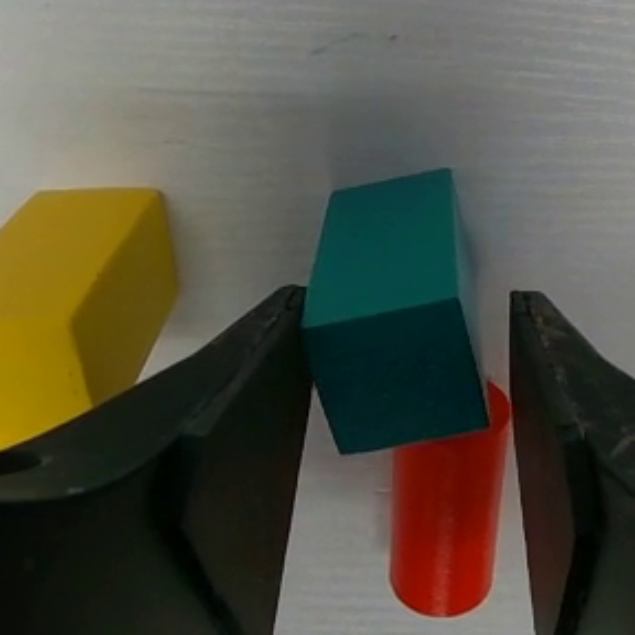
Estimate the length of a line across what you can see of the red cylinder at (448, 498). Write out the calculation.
Real size: about 2.3 cm
Endpoints: (393, 492), (498, 504)
Apparent size = sqrt((498 - 393)^2 + (504 - 492)^2) = 106 px
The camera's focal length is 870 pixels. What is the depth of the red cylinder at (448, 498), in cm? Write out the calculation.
Distance = focal length * real size / apparent size = 870 * 2.3 / 106 = 18.9 cm
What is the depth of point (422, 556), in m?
0.186
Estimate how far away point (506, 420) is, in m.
0.180
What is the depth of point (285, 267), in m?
0.179
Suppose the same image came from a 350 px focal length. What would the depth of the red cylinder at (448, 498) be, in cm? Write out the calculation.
Distance = focal length * real size / apparent size = 350 * 2.3 / 106 = 7.6 cm
